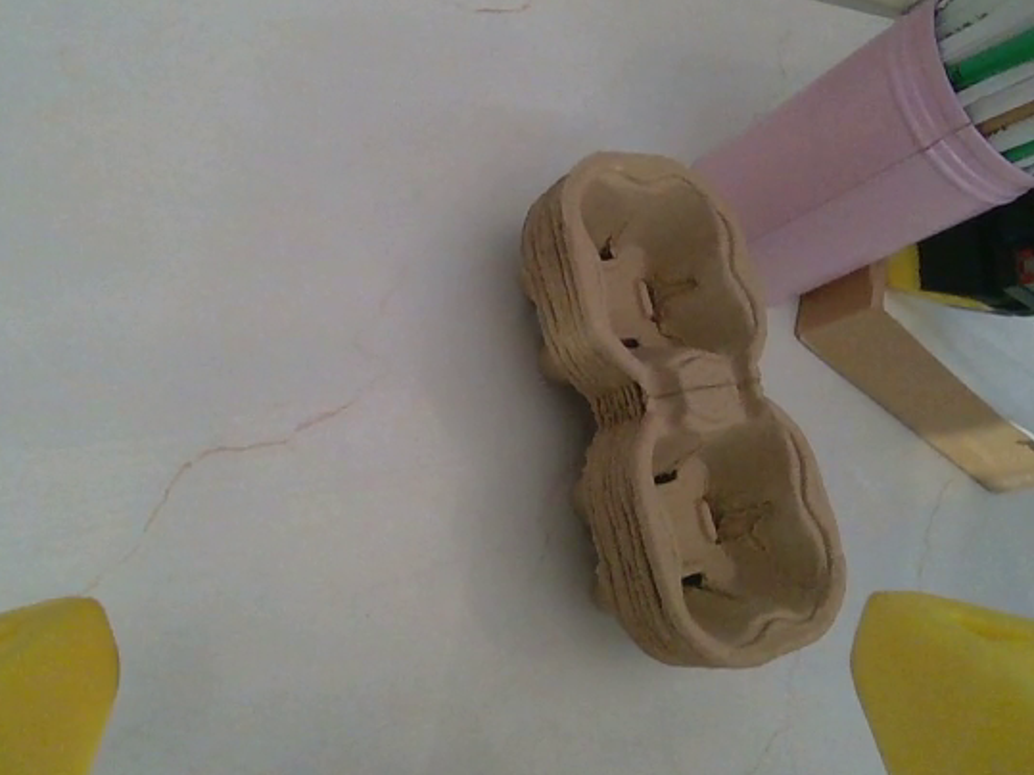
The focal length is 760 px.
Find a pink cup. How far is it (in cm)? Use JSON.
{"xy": [868, 162], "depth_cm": 35.6}
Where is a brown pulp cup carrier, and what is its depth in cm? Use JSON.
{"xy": [703, 501], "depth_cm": 34.3}
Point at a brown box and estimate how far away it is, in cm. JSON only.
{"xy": [846, 328], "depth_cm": 44.4}
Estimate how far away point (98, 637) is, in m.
0.09
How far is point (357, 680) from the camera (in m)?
0.28
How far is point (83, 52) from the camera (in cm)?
30.3
